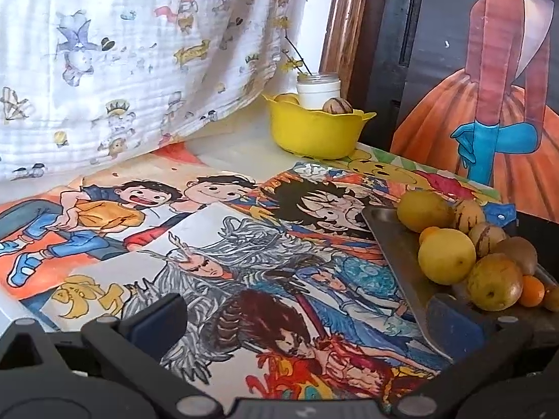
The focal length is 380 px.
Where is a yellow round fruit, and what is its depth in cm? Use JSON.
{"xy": [448, 251], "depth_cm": 31.8}
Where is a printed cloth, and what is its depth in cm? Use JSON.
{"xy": [94, 8], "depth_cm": 28.7}
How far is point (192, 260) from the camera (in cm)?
30.3
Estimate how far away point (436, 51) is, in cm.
91.7
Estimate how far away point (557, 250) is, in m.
0.969
